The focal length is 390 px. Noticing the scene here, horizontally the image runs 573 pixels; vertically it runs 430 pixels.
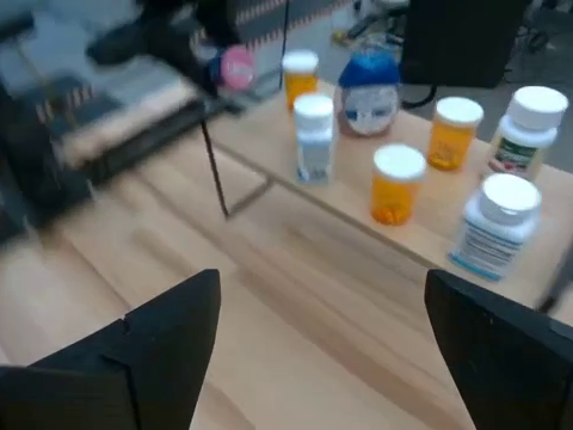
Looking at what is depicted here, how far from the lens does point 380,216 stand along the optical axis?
0.376 m

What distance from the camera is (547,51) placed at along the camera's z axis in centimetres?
254.4

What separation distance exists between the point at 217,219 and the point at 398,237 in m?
0.314

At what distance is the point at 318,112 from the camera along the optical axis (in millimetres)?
367

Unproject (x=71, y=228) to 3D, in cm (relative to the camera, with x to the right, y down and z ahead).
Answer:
(-33.5, 2.1, 60.3)

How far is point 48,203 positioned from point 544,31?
10.088 ft

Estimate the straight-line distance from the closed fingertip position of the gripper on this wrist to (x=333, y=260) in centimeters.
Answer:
42.7

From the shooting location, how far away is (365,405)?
402 millimetres

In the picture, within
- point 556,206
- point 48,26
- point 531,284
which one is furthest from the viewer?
point 48,26

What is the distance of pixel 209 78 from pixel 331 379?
0.338 metres

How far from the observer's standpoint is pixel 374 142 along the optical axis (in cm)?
46.7

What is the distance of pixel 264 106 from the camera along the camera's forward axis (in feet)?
1.761

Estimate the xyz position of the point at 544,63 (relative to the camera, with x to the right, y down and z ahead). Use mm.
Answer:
(1653, -965, 2440)

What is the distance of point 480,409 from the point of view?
0.081m

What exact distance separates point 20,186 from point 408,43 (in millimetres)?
2087

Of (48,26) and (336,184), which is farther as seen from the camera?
(48,26)

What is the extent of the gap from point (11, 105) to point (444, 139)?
0.543 metres

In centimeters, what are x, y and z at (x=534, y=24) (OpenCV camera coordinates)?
(161.3, -123.9, 248.6)

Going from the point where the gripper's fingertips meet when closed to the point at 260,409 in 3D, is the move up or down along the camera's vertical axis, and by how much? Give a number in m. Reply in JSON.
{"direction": "down", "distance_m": 0.185}

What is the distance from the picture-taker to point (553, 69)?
94.15 inches

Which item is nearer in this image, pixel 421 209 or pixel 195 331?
pixel 195 331

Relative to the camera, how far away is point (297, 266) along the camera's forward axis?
52.8 cm

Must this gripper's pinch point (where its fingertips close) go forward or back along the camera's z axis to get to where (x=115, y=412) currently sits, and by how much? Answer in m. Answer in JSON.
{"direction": "back", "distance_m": 0.055}

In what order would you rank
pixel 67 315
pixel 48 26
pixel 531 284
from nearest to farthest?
pixel 531 284
pixel 67 315
pixel 48 26

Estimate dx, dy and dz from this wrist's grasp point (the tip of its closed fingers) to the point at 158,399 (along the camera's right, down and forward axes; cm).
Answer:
(-3.4, 1.3, -4.1)

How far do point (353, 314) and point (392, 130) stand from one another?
23.2 centimetres

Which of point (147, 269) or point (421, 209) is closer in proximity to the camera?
point (421, 209)
